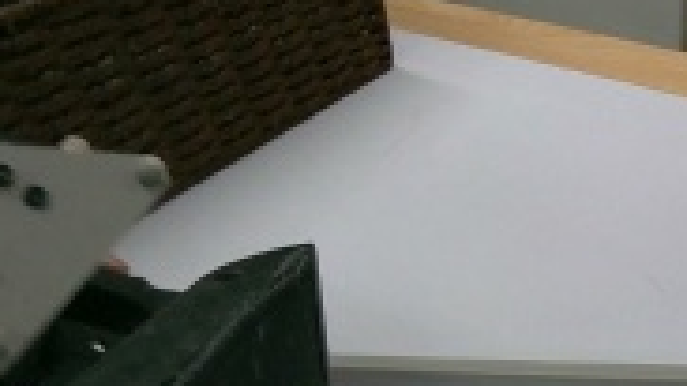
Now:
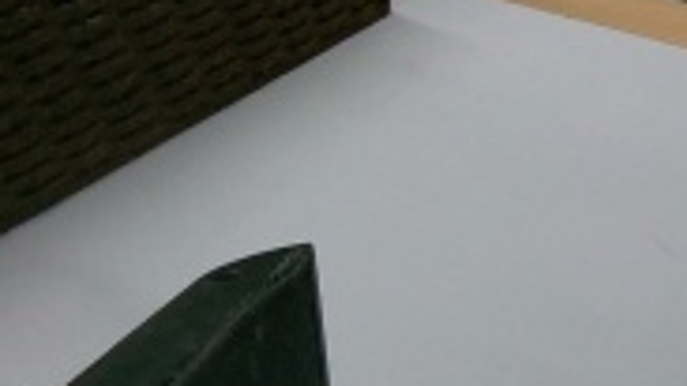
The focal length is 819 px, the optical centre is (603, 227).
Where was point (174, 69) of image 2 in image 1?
[188, 126]
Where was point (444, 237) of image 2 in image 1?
[448, 282]
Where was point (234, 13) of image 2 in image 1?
[245, 71]
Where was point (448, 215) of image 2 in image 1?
[451, 261]
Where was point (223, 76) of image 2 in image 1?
[234, 132]
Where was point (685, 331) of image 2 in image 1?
[680, 368]
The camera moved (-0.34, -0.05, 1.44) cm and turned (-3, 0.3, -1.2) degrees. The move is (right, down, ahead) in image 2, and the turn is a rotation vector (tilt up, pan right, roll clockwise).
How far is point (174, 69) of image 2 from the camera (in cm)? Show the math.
In image 1: (188, 126)
Lens distortion: small
Without the rotation = (188, 126) rotated by (3, -0.3, 1.2) degrees = (182, 73)
Parallax in x = 182 - 174 = 8 px, too small to triangulate
Depth by eye ≈ 40.5 cm
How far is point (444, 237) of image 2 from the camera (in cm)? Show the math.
In image 1: (448, 282)
Lens distortion: small
Without the rotation = (448, 282) rotated by (3, -0.3, 1.2) degrees = (443, 236)
Parallax in x = 443 - 444 = -1 px, too small to triangulate
Depth by eye ≈ 35.9 cm
